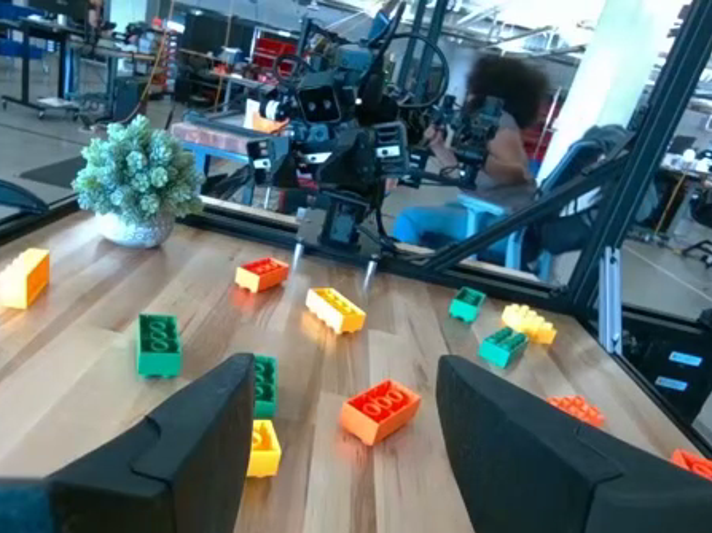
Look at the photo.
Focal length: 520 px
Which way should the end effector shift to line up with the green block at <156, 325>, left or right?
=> left
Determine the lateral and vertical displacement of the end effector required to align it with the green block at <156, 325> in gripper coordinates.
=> 13.9 cm to the left; 12.1 cm down
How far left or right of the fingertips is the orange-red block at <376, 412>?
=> 4.1 cm to the right
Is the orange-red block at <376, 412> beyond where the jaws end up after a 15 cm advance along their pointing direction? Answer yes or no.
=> yes
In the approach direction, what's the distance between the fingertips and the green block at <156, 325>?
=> 30.4 cm
